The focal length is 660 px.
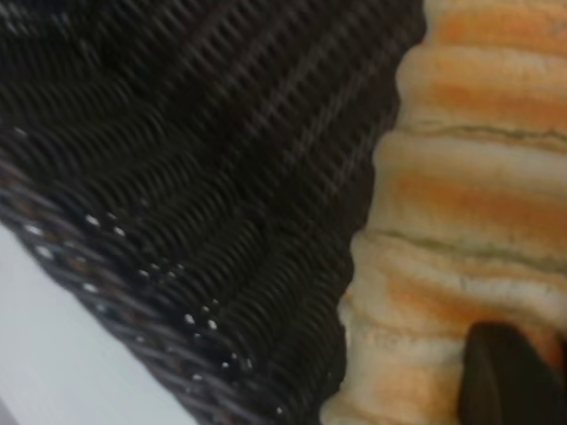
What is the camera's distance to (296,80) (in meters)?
0.27

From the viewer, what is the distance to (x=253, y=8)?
0.911 ft

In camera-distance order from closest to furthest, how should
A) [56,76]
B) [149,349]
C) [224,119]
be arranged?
[149,349]
[56,76]
[224,119]

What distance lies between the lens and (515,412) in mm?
94

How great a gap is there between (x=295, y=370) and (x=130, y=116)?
4.96 inches

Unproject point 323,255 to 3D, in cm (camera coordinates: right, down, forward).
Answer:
(1.7, 1.8, 27.2)

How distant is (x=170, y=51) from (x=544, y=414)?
9.03 inches

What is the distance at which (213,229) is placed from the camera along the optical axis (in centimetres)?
24.7

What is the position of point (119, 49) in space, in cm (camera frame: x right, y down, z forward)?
(-7.1, -7.1, 28.5)

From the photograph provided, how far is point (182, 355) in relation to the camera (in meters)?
0.19

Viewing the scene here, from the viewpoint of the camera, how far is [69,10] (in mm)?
281

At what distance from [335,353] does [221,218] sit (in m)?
0.07

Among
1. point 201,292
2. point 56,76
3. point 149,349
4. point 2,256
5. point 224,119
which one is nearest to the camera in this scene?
point 149,349

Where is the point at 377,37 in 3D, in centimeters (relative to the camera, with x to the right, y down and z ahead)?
(3.8, -7.1, 27.0)

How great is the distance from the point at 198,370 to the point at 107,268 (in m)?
0.04

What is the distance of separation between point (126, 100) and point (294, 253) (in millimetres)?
96

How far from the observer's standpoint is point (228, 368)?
0.19 m

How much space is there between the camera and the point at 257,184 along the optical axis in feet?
0.91

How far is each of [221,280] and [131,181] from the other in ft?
0.16

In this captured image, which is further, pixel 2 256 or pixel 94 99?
pixel 2 256

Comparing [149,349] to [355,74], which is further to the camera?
[355,74]

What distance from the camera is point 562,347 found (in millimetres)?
115

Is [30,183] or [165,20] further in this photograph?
[165,20]
